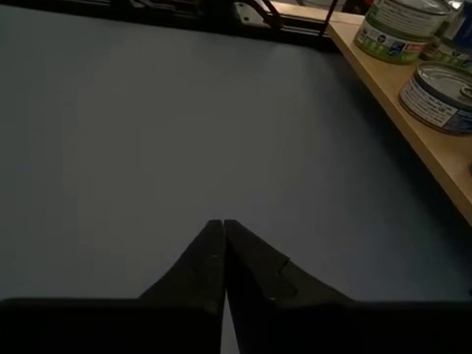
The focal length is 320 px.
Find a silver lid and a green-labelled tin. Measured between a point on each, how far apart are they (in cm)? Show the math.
Silver lid: pixel (451, 82), depth ≈ 31.9 cm
Green-labelled tin: pixel (395, 49), depth ≈ 39.2 cm
Difference in the image plane ≈ 6.4 cm
Depth difference = 39.2 − 31.9 = 7.3 cm
Total distance = √(difference in the image plane² + depth difference²) = √(6.4² + 7.3²) = 9.7 cm
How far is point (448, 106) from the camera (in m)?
0.299
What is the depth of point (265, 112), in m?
0.364
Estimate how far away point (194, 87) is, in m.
0.375
